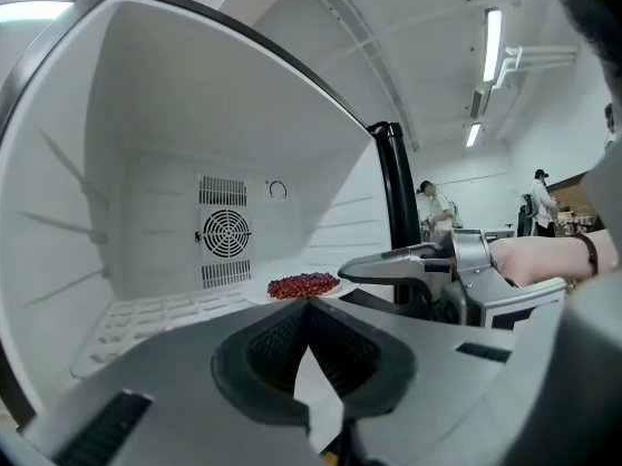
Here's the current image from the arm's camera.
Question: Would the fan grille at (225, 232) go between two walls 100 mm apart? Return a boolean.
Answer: True

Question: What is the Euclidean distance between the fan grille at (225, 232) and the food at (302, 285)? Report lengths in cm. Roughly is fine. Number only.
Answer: 16

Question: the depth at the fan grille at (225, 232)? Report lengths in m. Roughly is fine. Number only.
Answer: 0.27

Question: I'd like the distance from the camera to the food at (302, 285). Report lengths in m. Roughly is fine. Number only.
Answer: 0.18

